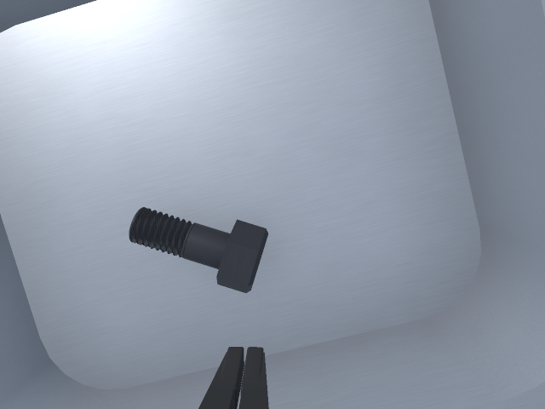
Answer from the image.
Estimate how far the bin at (x=301, y=149) lies from the bolt at (x=204, y=244) in the physical scene.
[a] 107 millimetres
[b] 58 millimetres
-> [b]
Estimate the camera's range to the bin at (x=301, y=149).
[a] 158 millimetres
[b] 232 millimetres
-> [a]
The spot at (x=444, y=164) and the spot at (x=350, y=236): distance?
[a] 31 millimetres
[b] 51 millimetres
[c] 19 millimetres
[d] 82 millimetres
-> [b]
